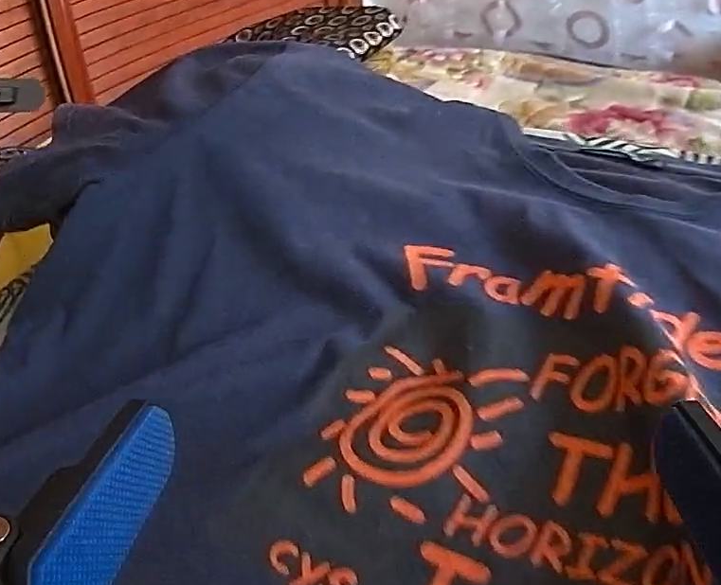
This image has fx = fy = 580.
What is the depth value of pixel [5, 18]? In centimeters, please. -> approximately 66.8 centimeters
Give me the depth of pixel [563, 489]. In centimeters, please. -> approximately 20.3 centimeters
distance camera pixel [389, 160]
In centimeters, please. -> approximately 38.9 centimeters
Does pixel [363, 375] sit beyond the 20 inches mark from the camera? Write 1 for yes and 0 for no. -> 0
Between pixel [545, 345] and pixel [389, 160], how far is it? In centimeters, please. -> approximately 18.5 centimeters
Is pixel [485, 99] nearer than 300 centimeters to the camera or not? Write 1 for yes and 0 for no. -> 1
